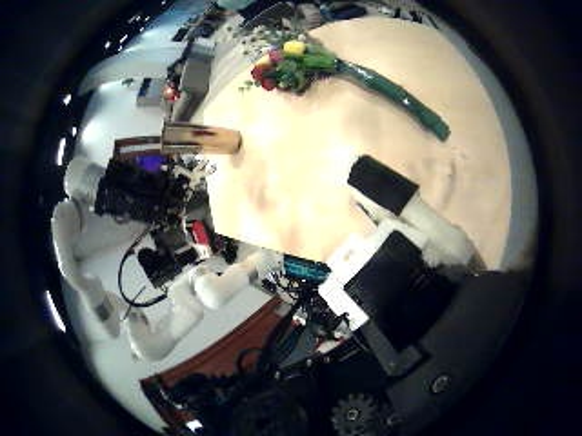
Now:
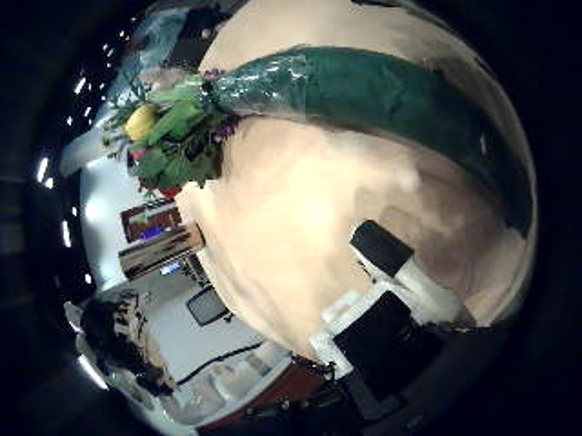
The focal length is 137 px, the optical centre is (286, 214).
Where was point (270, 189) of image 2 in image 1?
[338, 105]
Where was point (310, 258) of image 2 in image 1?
[348, 136]
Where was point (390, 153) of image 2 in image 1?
[386, 104]
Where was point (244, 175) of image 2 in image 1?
[323, 97]
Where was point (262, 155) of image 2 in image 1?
[339, 92]
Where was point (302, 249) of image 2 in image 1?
[346, 131]
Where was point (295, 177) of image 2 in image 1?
[352, 103]
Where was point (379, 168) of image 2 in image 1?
[382, 107]
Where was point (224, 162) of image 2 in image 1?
[309, 89]
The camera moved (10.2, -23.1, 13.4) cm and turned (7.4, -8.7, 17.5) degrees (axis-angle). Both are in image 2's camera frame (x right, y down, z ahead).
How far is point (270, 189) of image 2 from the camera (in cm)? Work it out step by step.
In image 1: (338, 105)
Lens distortion: too large to triangulate
Depth ~ 14.5 cm
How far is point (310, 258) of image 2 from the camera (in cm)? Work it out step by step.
In image 1: (348, 136)
Lens distortion: too large to triangulate
Depth ~ 13.9 cm
